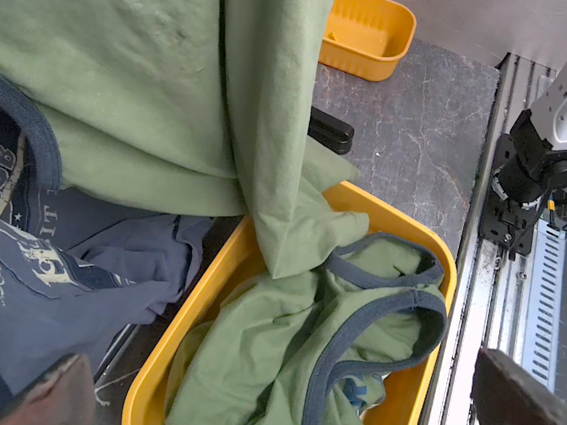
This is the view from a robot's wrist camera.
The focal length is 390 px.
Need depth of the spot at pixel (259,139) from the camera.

Looks like 30.7 cm.

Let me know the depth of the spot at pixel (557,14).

67.5 cm.

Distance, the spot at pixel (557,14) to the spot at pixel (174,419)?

My estimate is 83.6 cm.

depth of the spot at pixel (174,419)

38.2 cm, roughly.

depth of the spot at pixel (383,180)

Looks like 61.0 cm.

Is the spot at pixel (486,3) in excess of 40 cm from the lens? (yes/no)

yes

